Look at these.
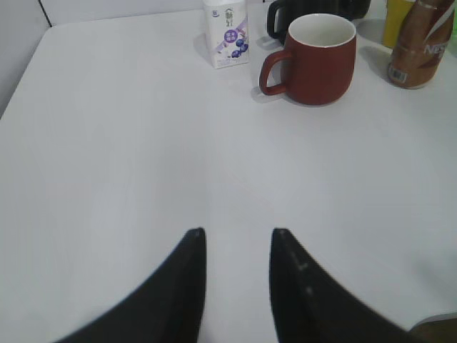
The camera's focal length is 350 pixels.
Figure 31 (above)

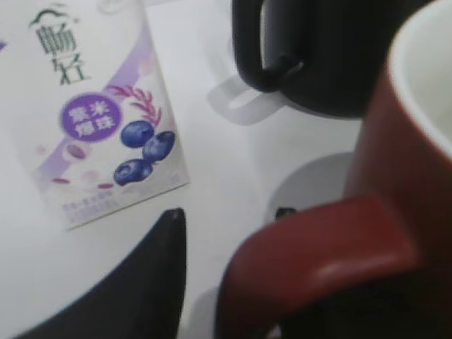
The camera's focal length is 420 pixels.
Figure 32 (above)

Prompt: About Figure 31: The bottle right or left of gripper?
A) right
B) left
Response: A

